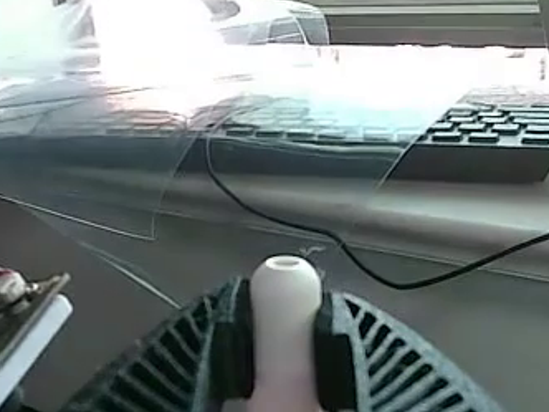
Q1. which of the point at x=447, y=128 and the point at x=424, y=65 does the camera see from farther away
1) the point at x=447, y=128 2) the point at x=424, y=65
A1. 2

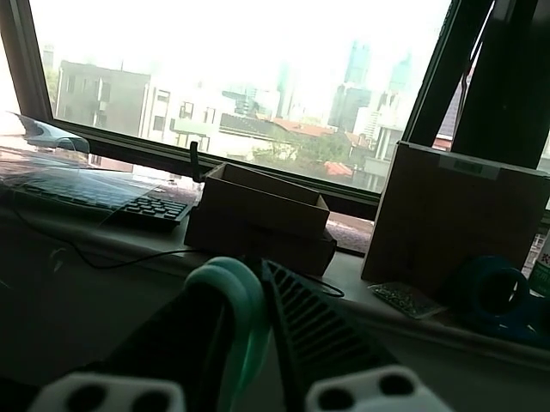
Q2. which of the point at x=47, y=372 and the point at x=229, y=116 does the camera see from farther away
1) the point at x=229, y=116 2) the point at x=47, y=372
A2. 1

